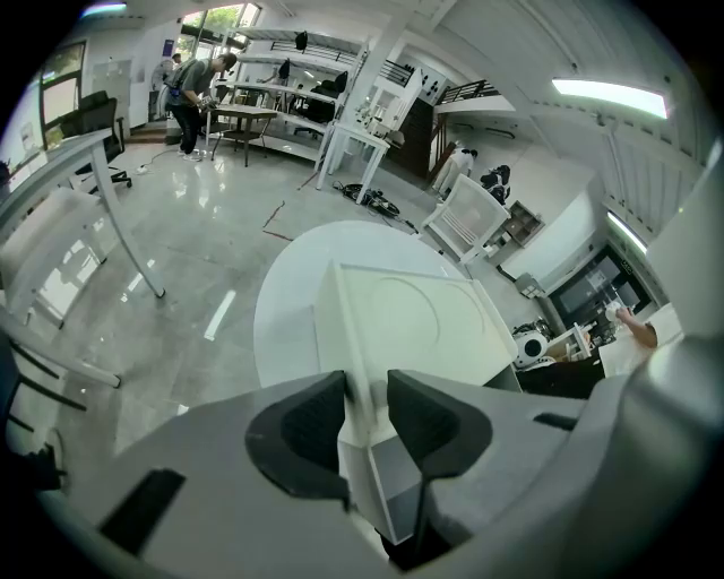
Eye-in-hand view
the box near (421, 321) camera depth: 0.159 meters
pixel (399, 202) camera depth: 2.626 meters
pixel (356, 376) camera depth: 0.101 meters
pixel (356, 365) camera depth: 0.103 meters
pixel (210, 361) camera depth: 0.566 meters
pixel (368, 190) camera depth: 1.984 meters
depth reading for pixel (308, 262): 0.241 meters
